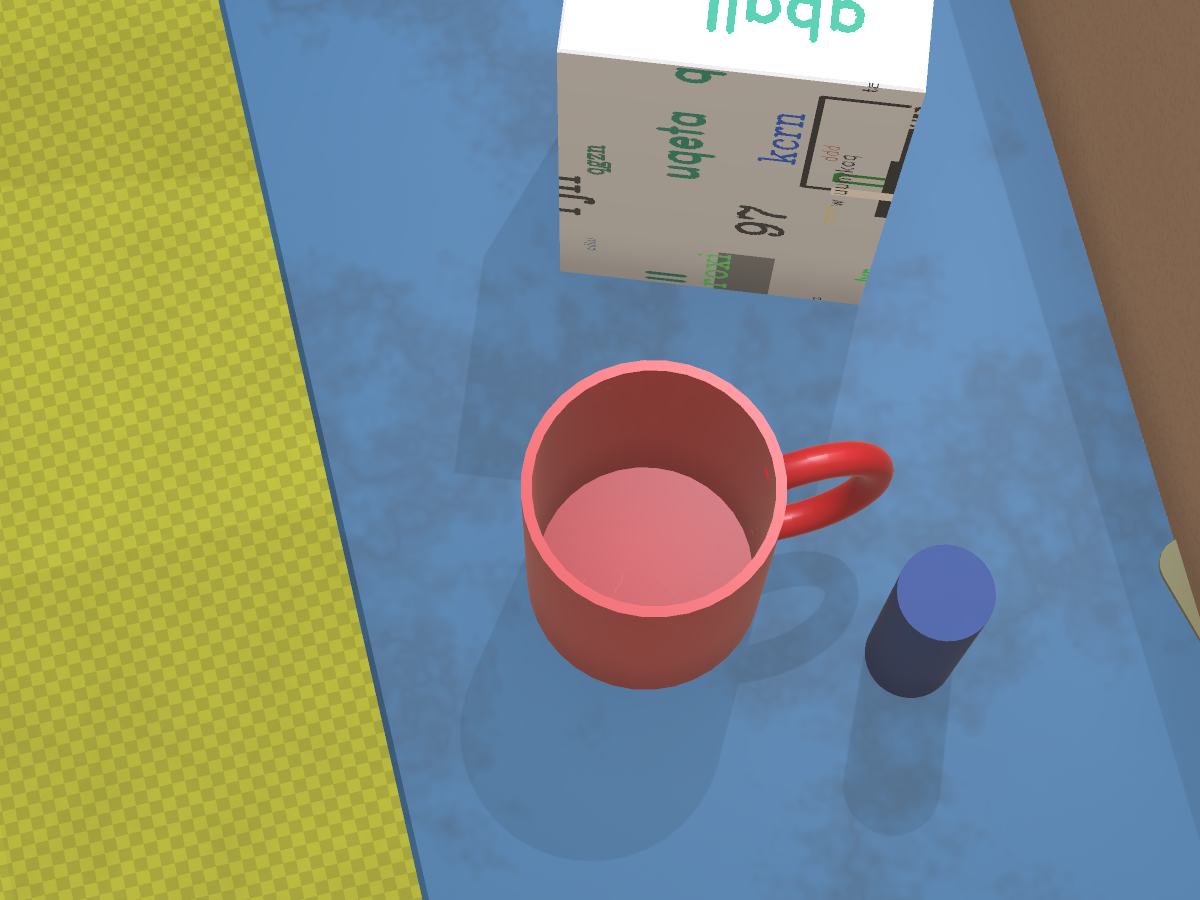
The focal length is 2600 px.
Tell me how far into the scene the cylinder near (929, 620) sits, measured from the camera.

Around 716 millimeters.

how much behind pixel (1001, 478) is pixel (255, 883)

Around 778 millimeters.

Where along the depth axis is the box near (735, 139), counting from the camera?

Around 714 millimeters.

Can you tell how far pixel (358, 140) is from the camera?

Around 844 millimeters.

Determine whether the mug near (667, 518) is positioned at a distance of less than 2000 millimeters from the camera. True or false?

True.

